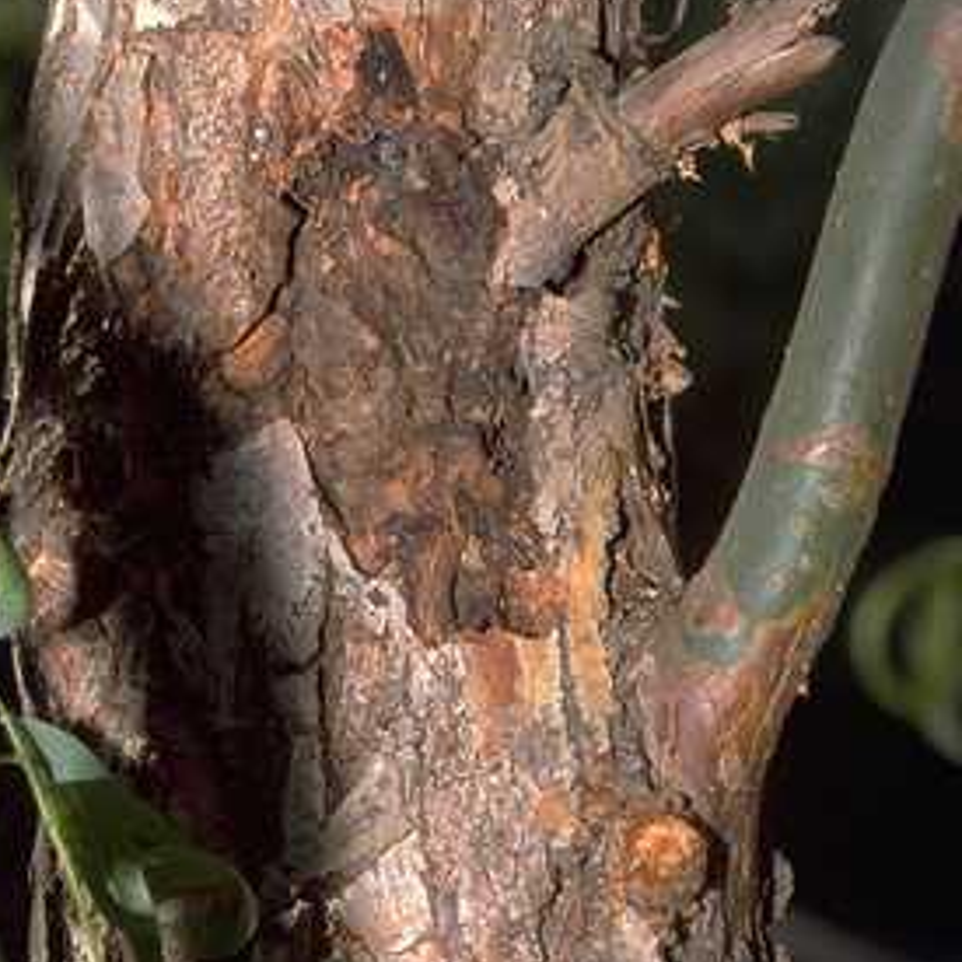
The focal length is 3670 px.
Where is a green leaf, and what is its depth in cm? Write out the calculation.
Pixel: (141, 858)
Opposite edges: (22, 718), (232, 953)
Size in the image = sqrt((232 - 22)**2 + (953 - 718)**2) = 315 px
True size ~ 7.4 cm
Distance = focal length * true size / size in the image = 3670 * 7.4 / 315 = 86.2 cm
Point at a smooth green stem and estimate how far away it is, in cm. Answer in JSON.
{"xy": [78, 900], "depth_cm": 87.7}
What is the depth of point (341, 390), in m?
0.916
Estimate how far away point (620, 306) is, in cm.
95.9
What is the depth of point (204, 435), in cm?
93.2
